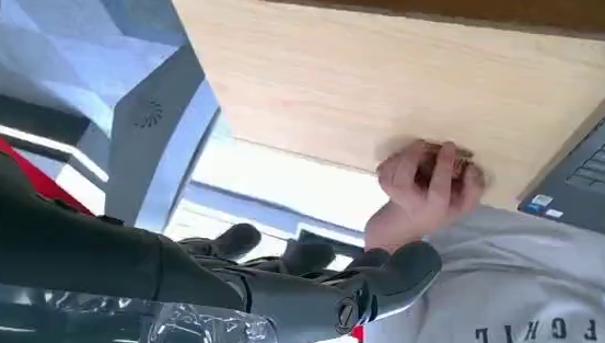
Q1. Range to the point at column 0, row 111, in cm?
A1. It's about 319.5cm away.

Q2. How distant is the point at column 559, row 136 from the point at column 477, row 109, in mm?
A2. Around 80mm.

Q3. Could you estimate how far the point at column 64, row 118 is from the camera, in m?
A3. Around 3.210m.

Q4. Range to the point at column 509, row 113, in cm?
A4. Maybe 42.0cm.

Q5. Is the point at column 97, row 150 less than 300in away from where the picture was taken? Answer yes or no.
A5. Yes

